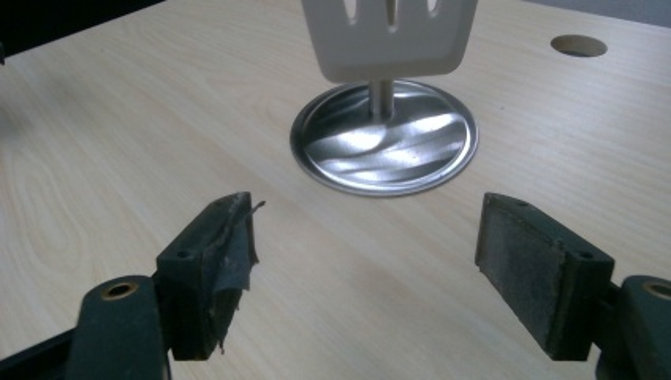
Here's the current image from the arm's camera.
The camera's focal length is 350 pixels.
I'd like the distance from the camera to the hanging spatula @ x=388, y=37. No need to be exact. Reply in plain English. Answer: The camera sees the hanging spatula @ x=388, y=37 at a depth of 15 centimeters.
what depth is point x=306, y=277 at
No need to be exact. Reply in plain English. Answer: From the viewpoint of this photo, point x=306, y=277 is 20 centimeters away.
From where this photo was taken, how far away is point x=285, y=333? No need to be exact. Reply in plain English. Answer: The distance from the camera to point x=285, y=333 comes out to 18 centimeters.
